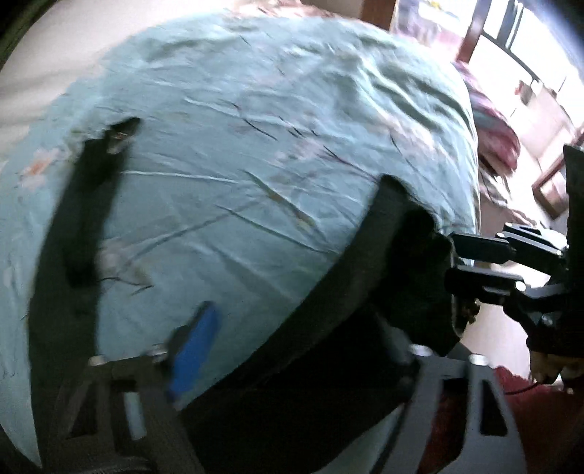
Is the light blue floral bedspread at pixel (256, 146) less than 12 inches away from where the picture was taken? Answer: Yes
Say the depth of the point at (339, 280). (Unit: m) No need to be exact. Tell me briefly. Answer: Relative to the camera, the point at (339, 280) sits at a depth of 0.09 metres.
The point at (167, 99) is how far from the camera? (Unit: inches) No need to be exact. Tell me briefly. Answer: The point at (167, 99) has a depth from the camera of 8 inches.
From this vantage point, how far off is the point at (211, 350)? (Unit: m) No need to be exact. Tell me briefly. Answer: The point at (211, 350) lies at roughly 0.12 metres from the camera.
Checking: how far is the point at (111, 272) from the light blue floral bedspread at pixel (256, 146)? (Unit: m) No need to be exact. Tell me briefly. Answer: The point at (111, 272) and the light blue floral bedspread at pixel (256, 146) are 0.15 metres apart.
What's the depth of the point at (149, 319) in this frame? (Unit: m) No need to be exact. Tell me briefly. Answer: The estimated depth of the point at (149, 319) from the camera is 0.12 metres.
